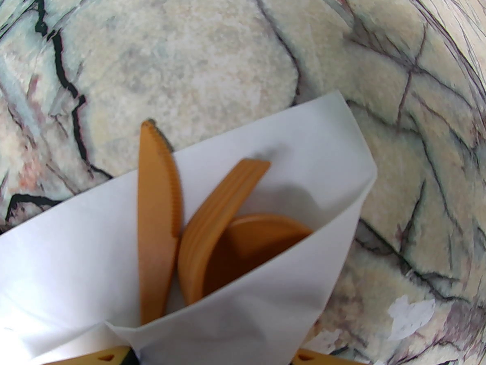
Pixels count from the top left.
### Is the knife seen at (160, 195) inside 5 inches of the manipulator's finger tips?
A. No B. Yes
B. Yes

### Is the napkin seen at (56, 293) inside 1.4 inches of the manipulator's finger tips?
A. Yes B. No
B. No

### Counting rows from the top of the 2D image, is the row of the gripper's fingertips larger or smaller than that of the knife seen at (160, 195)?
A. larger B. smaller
A. larger

